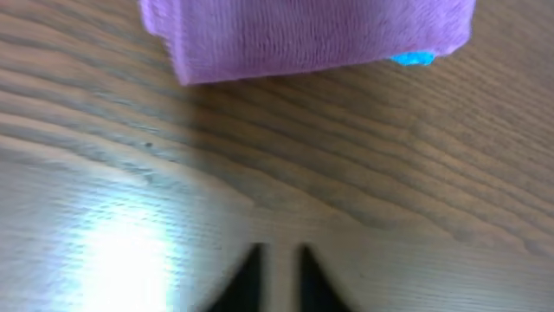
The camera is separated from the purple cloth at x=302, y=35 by 11.2 centimetres.
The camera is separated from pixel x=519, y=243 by 24.0 centimetres.
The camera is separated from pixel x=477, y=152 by 21.1 centimetres.
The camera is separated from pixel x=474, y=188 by 21.6 centimetres.
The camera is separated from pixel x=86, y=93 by 13.6 centimetres.
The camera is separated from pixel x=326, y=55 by 11.6 centimetres.
